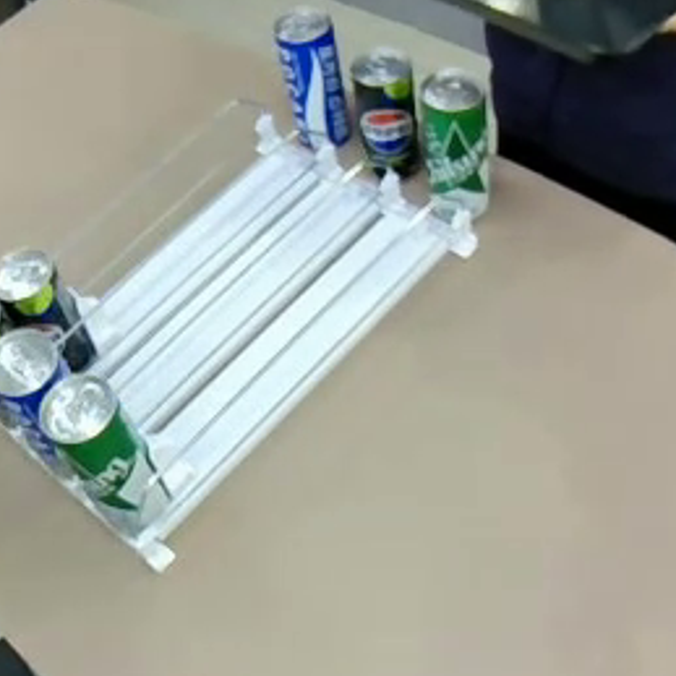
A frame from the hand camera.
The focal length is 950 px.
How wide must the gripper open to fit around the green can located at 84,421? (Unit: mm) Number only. 44
